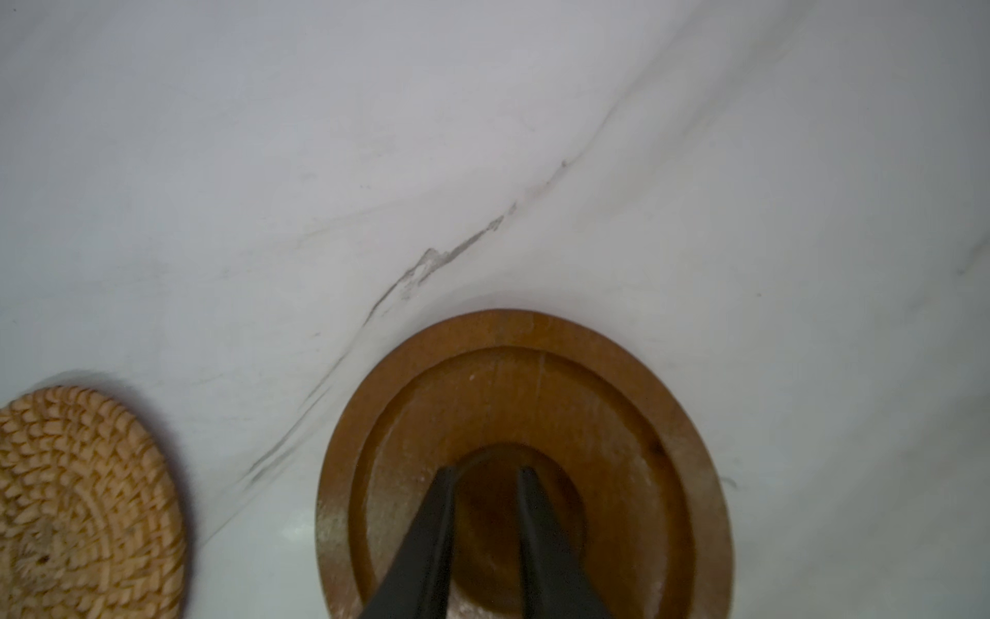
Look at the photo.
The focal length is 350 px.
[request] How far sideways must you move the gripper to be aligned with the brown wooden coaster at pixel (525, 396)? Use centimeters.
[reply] right: 1.1 cm
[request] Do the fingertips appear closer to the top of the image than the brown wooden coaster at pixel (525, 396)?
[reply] no
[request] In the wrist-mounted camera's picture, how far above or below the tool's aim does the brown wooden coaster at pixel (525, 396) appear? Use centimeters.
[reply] up: 2.2 cm
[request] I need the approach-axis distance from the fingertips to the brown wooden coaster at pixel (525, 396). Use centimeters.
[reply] 1.2 cm
